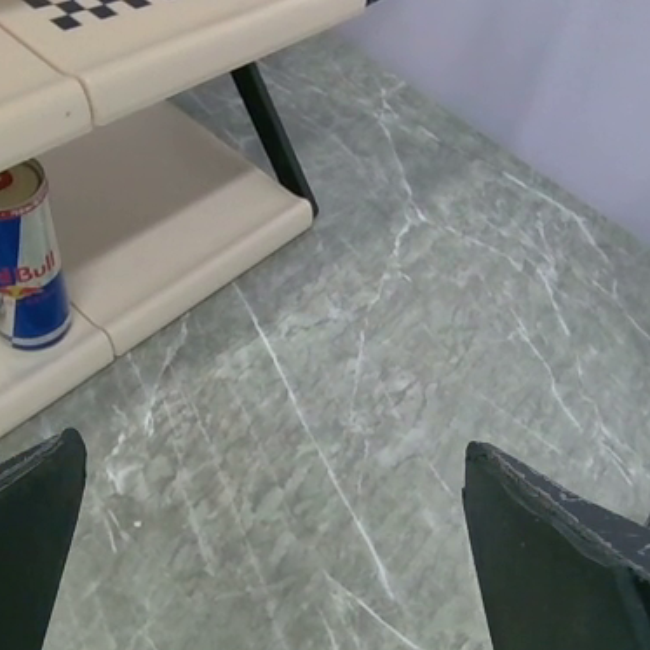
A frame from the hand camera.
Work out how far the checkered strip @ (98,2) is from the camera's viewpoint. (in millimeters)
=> 380 mm
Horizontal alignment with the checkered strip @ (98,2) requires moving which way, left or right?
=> left
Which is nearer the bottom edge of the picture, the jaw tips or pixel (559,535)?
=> pixel (559,535)
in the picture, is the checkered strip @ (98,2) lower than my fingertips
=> no
